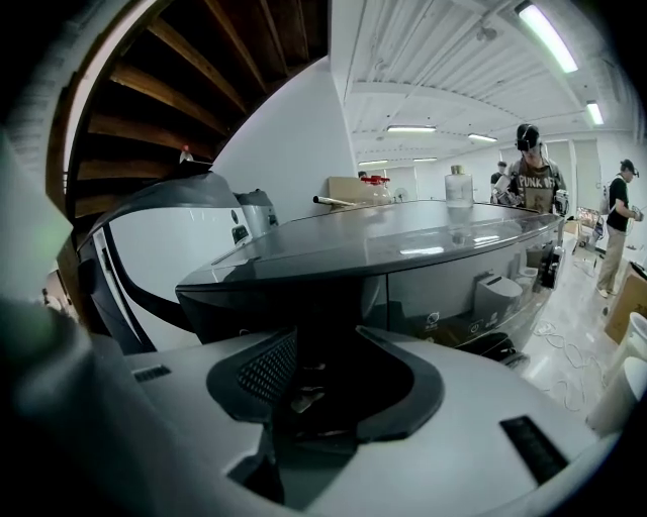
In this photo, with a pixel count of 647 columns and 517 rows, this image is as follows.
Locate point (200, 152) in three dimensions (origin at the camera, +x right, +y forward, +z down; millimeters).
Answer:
(-1112, 1002, -907)

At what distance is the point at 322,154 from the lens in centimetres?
131.3

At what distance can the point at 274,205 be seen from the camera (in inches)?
56.57

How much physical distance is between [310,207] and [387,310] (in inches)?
57.92

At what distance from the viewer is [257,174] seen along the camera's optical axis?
1.316 m

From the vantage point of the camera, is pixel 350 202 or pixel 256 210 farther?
pixel 350 202

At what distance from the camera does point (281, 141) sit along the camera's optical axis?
1230mm

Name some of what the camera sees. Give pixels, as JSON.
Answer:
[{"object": "bottle", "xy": [460, 186]}]

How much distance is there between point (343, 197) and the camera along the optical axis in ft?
4.355

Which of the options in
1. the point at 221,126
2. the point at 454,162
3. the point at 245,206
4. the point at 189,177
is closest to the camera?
the point at 189,177

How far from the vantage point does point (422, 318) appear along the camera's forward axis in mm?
95

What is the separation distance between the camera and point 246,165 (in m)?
1.273

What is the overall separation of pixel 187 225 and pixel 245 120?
150.3 cm

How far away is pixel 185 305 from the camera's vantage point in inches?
4.57

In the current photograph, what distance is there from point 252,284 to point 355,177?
156.5 centimetres

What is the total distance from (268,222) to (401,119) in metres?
3.656

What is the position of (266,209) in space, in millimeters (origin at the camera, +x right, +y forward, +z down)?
(-428, 1075, -326)

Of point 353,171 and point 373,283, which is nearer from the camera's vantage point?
point 373,283
